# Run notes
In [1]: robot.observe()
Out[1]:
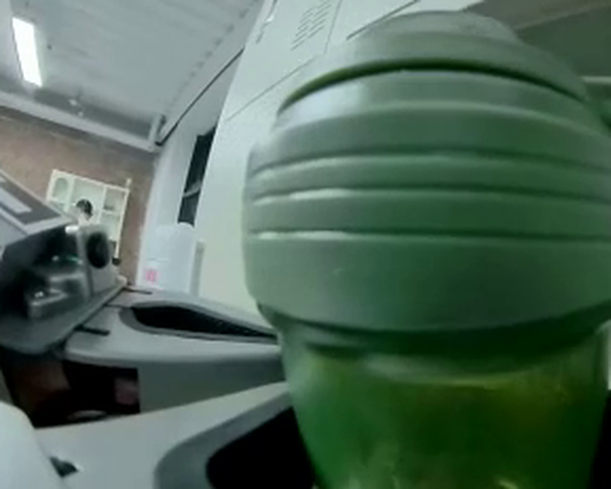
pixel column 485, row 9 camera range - 14 cm
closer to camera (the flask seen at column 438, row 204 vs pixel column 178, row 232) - the flask seen at column 438, row 204
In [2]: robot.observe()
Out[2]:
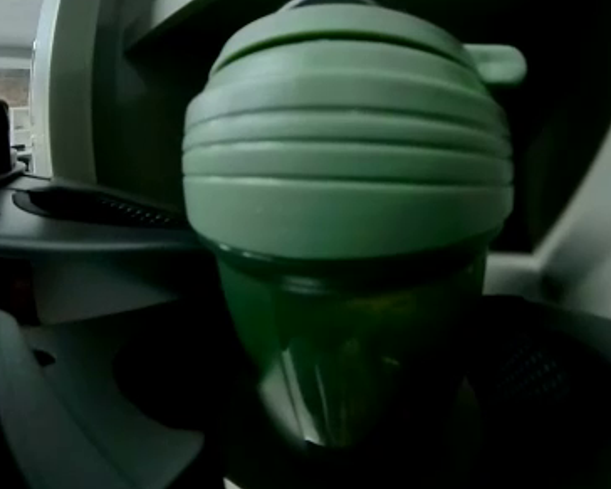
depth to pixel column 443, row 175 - 6 cm
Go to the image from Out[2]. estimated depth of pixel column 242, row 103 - 6 cm
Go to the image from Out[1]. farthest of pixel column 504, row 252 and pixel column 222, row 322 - pixel column 222, row 322
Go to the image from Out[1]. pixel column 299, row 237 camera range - 5 cm
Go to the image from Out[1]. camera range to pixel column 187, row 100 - 319 cm
